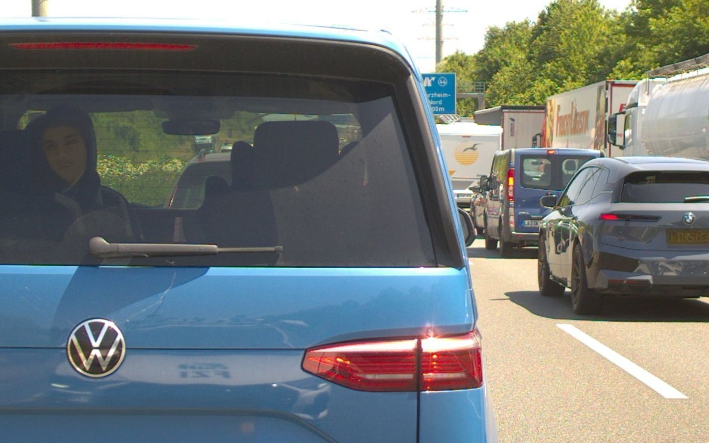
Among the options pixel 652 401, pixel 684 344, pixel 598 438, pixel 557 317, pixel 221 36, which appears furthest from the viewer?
pixel 557 317

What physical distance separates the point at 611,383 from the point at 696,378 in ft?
2.41

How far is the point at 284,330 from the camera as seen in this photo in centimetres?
413

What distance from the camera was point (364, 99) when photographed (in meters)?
4.18

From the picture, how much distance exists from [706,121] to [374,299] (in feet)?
105

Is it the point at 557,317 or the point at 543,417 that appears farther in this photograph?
the point at 557,317

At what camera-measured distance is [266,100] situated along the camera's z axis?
13.8 feet

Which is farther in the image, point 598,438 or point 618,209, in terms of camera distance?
point 618,209

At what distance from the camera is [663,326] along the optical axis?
1830 cm

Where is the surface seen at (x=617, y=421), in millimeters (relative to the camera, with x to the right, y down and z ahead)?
(1602, 1213, 11319)

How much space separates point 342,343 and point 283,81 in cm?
60

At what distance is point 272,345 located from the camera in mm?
4116

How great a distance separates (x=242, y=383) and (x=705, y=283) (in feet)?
49.0

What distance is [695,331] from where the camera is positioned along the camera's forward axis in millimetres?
17753

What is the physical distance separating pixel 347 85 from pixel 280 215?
0.34 m

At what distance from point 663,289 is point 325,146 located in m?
14.8

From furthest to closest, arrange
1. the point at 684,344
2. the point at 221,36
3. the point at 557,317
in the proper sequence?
the point at 557,317, the point at 684,344, the point at 221,36

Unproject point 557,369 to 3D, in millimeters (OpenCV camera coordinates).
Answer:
(1551, 1125, 14167)

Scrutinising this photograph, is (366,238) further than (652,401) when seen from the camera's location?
No

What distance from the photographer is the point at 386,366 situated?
413 cm

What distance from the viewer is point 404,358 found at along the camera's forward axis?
413 cm

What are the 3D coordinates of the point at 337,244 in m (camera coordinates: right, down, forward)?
(-0.04, 0.05, 4.24)

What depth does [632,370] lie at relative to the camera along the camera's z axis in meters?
14.1
